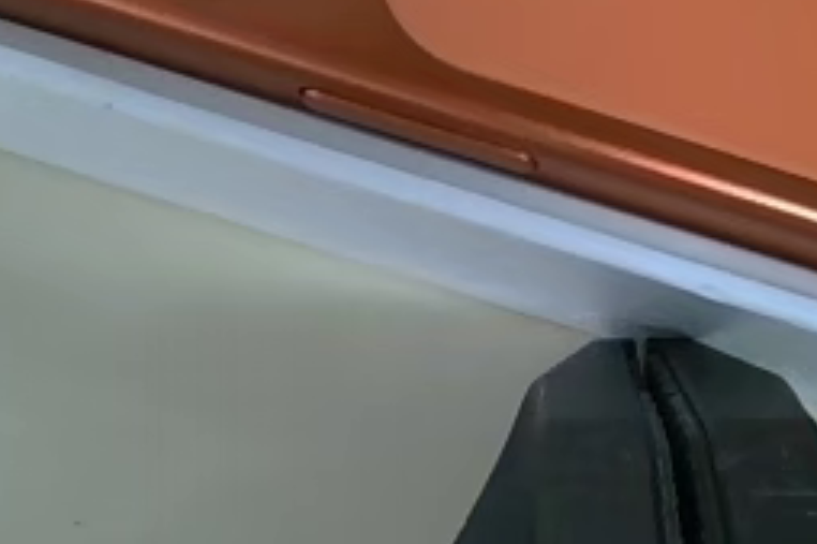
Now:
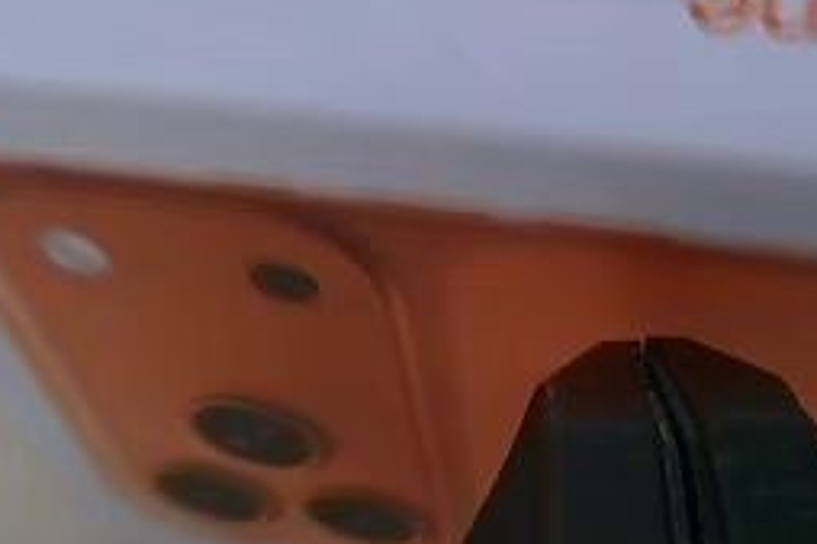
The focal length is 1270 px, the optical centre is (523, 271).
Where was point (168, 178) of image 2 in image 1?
out of view
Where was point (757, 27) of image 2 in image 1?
out of view
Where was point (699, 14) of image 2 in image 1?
out of view
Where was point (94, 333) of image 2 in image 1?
out of view
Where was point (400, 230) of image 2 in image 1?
out of view
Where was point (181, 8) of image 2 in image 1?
out of view
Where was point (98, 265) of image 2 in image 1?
out of view
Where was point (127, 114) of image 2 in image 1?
out of view
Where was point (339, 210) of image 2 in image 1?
out of view
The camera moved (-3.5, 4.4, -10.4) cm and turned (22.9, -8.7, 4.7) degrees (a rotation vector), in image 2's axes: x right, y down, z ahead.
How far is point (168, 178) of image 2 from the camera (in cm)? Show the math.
Match in image 1: out of view, so can't triangulate
Estimated depth: about 10.3 cm
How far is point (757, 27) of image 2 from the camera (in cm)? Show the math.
Match in image 1: out of view, so can't triangulate
Estimated depth: about 9.4 cm
